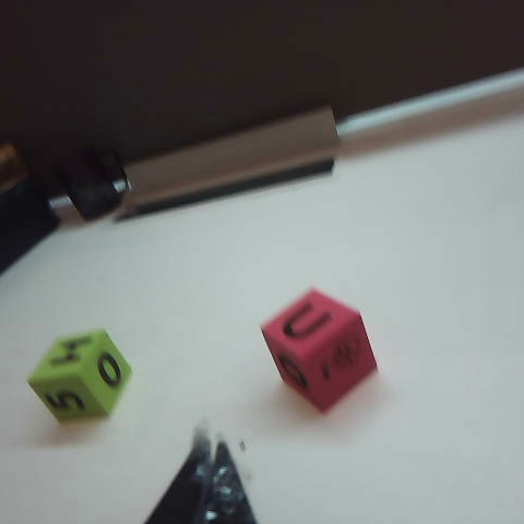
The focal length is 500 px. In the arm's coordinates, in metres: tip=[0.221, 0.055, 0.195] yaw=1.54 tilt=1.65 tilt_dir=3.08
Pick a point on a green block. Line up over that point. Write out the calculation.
Green block: at (79, 373)
Spot straight below the gripper: below the image
Error right in the image ≈ -0.187 m
Error up in the image ≈ 0.235 m
Image right, in the arm's axes = (cos(yaw), sin(yaw)) = (cos(1.54), sin(1.54)) = (0.031, 1.000)
Image up, in the arm's axes = (-sin(yaw), cos(yaw)) = (-1.000, 0.031)
Move = error right * image right + error up * image up = -0.187 * (0.031, 1.000) + 0.235 * (-1.000, 0.031) = (-0.241, -0.180) m
Target = tip + move = (0.221, 0.055) + (-0.241, -0.180) = (-0.020, -0.125) m
Distance to move = sqrt((-0.241)^2 + (-0.180)^2) = 0.301 m
Lined up to begin with (within 0.02 m)? 0.301 >= 0.02, so no
